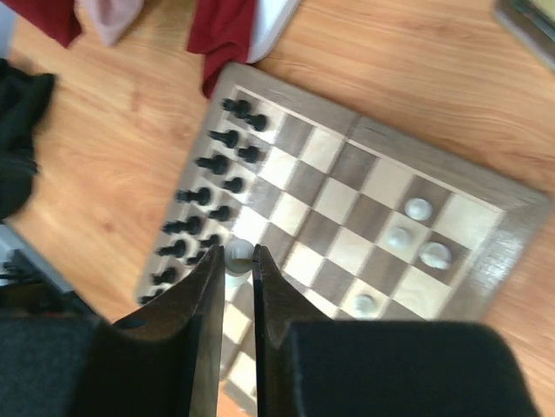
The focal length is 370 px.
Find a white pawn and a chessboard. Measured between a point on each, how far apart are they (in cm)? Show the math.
White pawn: at (435, 255), depth ~ 26.5 cm
Chessboard: at (395, 228), depth ~ 28.1 cm
Gap across the image ~ 3.0 cm
Depth gap = 28.1 - 26.5 = 1.6 cm
Total distance = sqrt(gap across the image**2 + depth gap**2) = sqrt(3.0**2 + 1.6**2) = 3.4 cm
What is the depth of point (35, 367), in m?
0.031
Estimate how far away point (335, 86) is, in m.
0.332
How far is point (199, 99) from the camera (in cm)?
41.0
